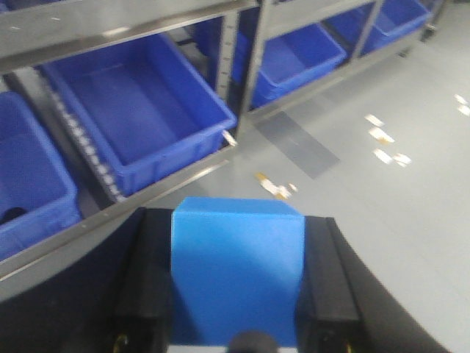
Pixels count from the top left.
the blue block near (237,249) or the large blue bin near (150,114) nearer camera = the blue block
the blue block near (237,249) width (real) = 4cm
